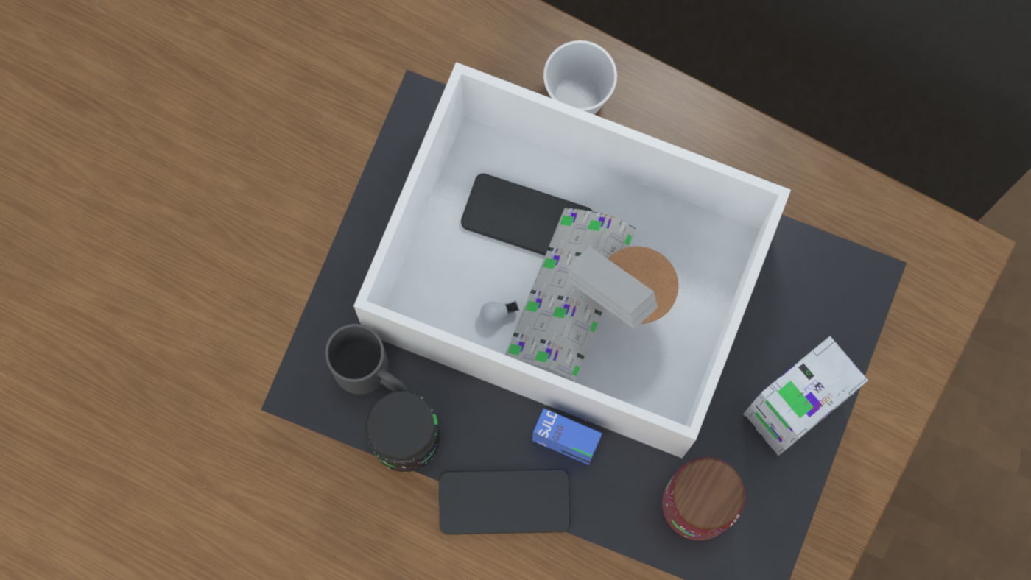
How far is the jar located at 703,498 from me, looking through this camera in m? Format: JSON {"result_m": 2.21}
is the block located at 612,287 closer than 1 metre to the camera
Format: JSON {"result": false}
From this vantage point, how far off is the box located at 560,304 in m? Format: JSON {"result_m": 2.29}
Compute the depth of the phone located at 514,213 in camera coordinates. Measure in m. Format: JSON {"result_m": 2.39}
